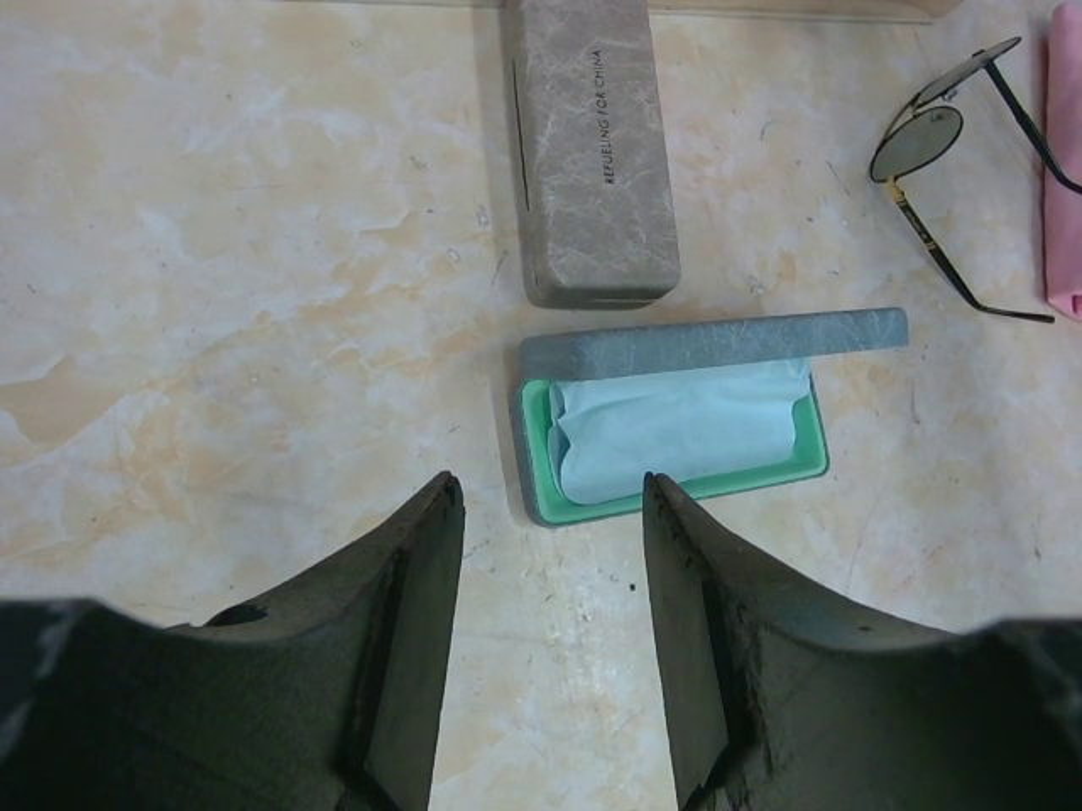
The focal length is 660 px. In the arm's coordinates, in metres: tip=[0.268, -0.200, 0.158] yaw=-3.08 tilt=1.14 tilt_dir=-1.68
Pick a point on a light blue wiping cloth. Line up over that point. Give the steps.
Light blue wiping cloth: pixel (694, 423)
Going straight down, the gripper lands at: (443, 526)
Error right in the image ≈ 0.120 m
Error up in the image ≈ 0.053 m
Image right, in the arm's axes = (cos(yaw), sin(yaw)) = (cos(-3.08), sin(-3.08)) = (-0.998, -0.062)
Image up, in the arm's axes = (-sin(yaw), cos(yaw)) = (0.062, -0.998)
Move = error right × image right + error up × image up = 0.120 × (-0.998, -0.062) + 0.053 × (0.062, -0.998) = (-0.116, -0.060) m
Target = tip + move = (0.268, -0.200) + (-0.116, -0.060) = (0.152, -0.260) m
Distance to move = √((-0.116)² + (-0.060)²) = 0.131 m
Lined up before the move (within 0.02 m)? 0.131 ≥ 0.02, so no
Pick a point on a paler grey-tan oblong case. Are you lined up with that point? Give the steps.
Paler grey-tan oblong case: pixel (595, 195)
Going straight down, the gripper lands at: (443, 526)
Error right in the image ≈ 0.055 m
Error up in the image ≈ 0.144 m
Image right, in the arm's axes = (cos(yaw), sin(yaw)) = (cos(-3.08), sin(-3.08)) = (-0.998, -0.062)
Image up, in the arm's axes = (-sin(yaw), cos(yaw)) = (0.062, -0.998)
Move = error right × image right + error up × image up = 0.055 × (-0.998, -0.062) + 0.144 × (0.062, -0.998) = (-0.046, -0.147) m
Target = tip + move = (0.268, -0.200) + (-0.046, -0.147) = (0.222, -0.347) m
Distance to move = √((-0.046)² + (-0.147)²) = 0.154 m
Lined up (within 0.02 m)? 0.154 ≥ 0.02, so no
